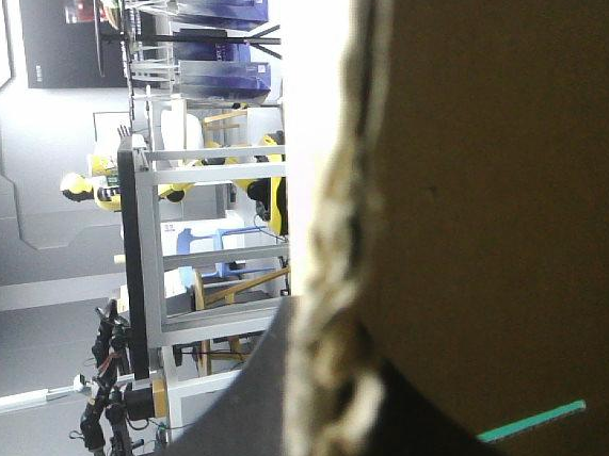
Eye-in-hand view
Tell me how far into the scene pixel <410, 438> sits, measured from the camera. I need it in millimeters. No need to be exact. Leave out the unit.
67
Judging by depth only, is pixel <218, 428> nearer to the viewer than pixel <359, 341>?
yes
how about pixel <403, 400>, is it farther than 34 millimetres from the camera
yes
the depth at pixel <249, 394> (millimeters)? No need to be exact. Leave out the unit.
80
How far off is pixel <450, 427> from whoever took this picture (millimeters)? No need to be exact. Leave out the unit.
70
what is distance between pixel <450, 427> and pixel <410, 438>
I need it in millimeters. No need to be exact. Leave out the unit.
6
